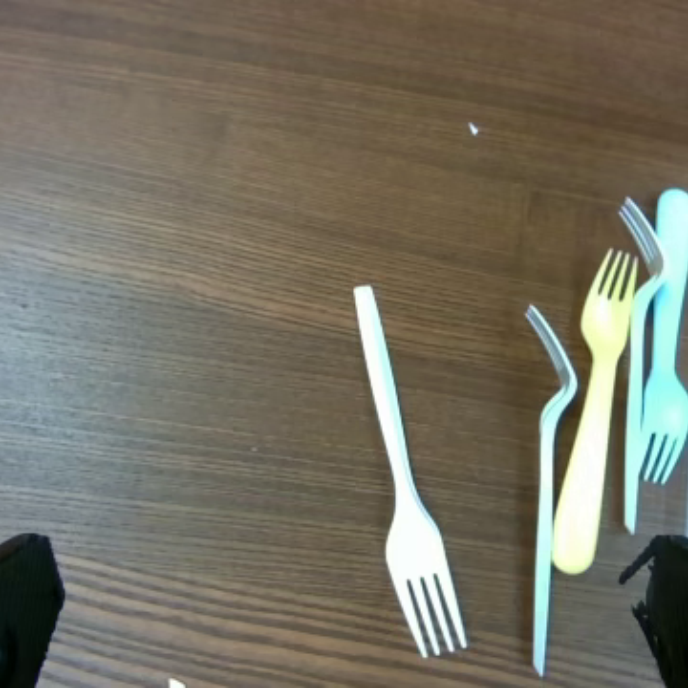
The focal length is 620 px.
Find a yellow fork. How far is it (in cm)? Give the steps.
Position in the image: (612, 293)
Edges: (568, 571), (616, 250)
Apparent size = √((616 − 568)² + (571 − 250)²) = 325 px
Actual size ≈ 16.6 cm
Depth = focal length × actual size ÷ apparent size = 620 × 16.6 ÷ 325 = 31.7 cm
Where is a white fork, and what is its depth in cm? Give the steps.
Position in the image: (417, 560)
Edges: (359, 330), (439, 649)
Apparent size = √((439 − 359)² + (649 − 330)²) = 329 px
Actual size ≈ 14.9 cm
Depth = focal length × actual size ÷ apparent size = 620 × 14.9 ÷ 329 = 28.1 cm
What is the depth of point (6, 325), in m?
0.280
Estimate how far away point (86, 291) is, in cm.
28.8
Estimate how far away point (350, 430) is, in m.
0.291
